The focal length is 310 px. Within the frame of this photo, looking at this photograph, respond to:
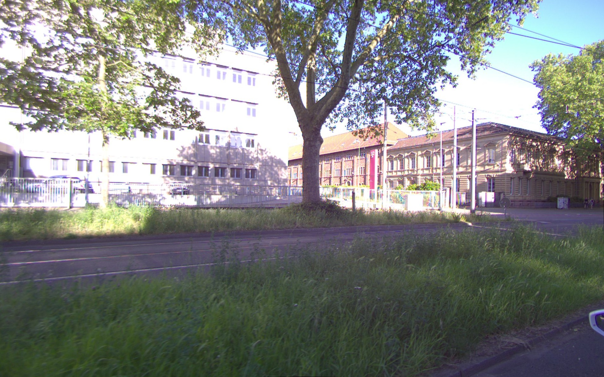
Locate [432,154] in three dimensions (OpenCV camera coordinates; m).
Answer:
(22.15, -5.99, 53.68)

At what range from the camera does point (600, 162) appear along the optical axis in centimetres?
6051

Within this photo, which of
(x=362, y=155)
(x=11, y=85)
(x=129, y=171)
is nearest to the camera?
(x=11, y=85)

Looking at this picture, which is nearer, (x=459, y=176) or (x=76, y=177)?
(x=76, y=177)

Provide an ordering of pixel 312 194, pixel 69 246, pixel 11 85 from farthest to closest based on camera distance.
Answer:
pixel 312 194 > pixel 11 85 > pixel 69 246

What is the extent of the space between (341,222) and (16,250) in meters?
10.0

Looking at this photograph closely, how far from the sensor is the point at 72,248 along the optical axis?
7.45 metres

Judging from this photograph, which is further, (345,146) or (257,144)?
(345,146)

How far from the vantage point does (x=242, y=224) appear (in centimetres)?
1127

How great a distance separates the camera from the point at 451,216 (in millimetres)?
16485

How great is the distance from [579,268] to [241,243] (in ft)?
23.9

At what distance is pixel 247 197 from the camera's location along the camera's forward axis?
30.7 meters

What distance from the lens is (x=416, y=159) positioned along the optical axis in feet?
185

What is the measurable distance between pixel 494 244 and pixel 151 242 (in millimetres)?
8418

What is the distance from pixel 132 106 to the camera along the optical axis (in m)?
11.4

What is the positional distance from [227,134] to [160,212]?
36518mm

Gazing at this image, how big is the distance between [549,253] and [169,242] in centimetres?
887

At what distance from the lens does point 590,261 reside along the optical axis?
5638mm

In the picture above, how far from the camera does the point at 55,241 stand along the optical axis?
26.8 feet

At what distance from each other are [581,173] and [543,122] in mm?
20434

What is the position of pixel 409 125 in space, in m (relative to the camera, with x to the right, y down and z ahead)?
(6.85, -4.10, 20.18)

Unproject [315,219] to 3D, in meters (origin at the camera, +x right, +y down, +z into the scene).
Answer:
(0.48, 1.12, 12.68)
